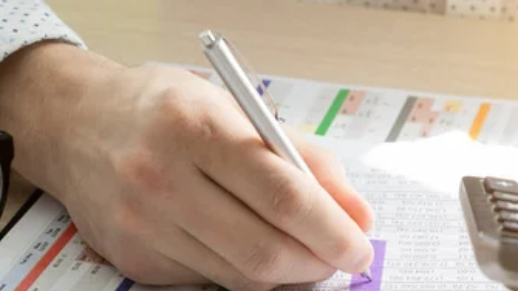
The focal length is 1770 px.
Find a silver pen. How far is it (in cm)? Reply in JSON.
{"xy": [252, 101], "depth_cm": 69.2}
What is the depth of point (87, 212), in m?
0.762
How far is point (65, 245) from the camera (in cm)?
76.7
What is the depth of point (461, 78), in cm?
92.3
